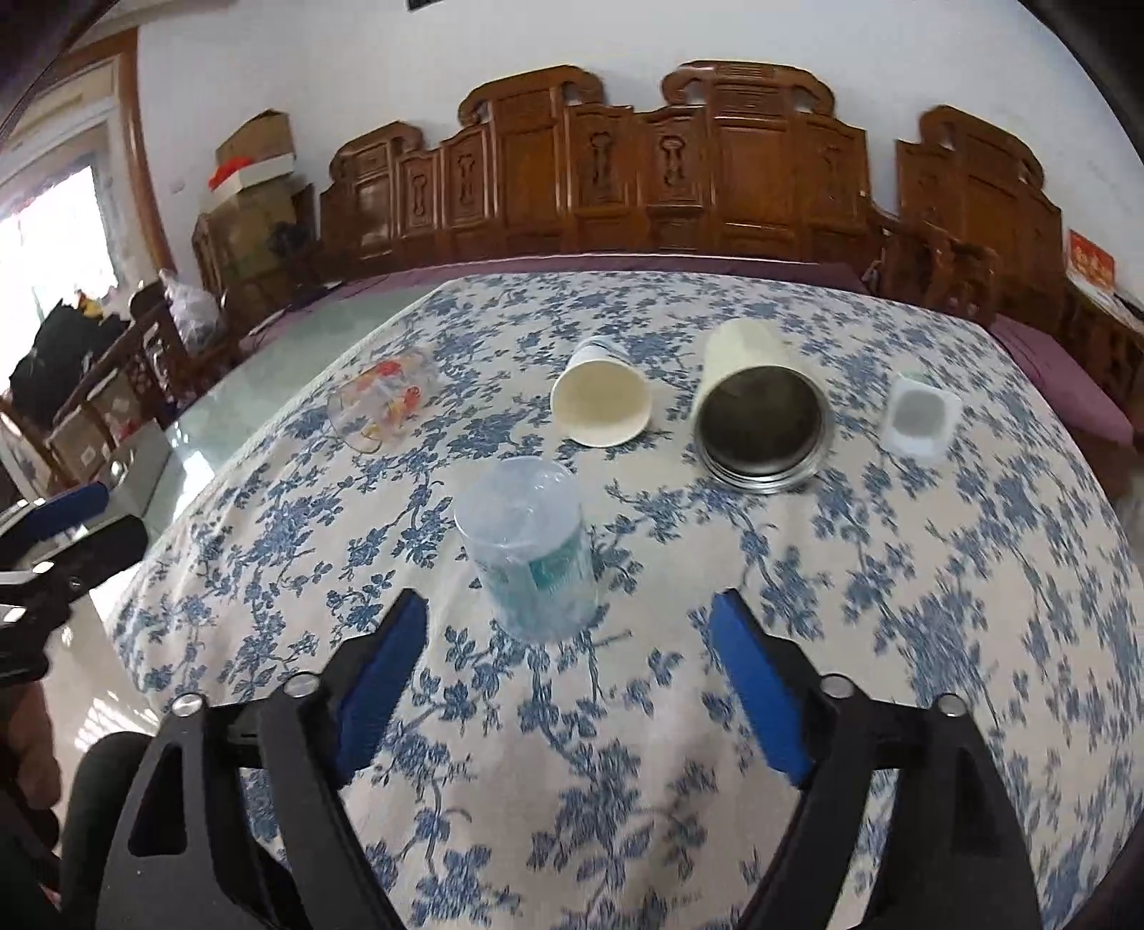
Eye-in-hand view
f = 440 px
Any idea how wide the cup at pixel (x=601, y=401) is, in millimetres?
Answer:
71mm
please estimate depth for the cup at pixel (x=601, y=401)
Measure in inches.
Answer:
12.3in
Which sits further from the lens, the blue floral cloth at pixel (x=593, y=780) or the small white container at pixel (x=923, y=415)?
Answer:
the small white container
